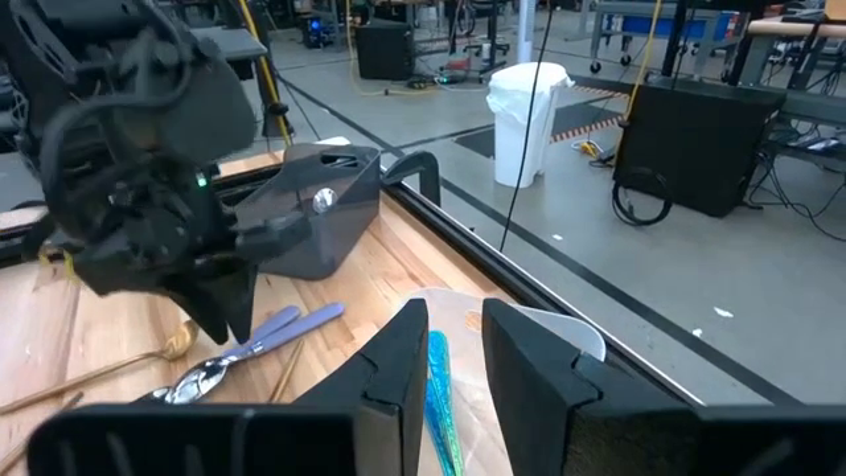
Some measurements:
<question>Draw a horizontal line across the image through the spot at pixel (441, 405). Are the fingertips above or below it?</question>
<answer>Above</answer>
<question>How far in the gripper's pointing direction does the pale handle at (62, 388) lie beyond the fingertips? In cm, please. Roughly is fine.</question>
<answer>19 cm</answer>
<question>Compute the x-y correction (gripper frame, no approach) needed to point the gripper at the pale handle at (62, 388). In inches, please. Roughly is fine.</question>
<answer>Left 12 in and down 7 in</answer>
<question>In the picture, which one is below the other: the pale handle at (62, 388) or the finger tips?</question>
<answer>The pale handle at (62, 388)</answer>
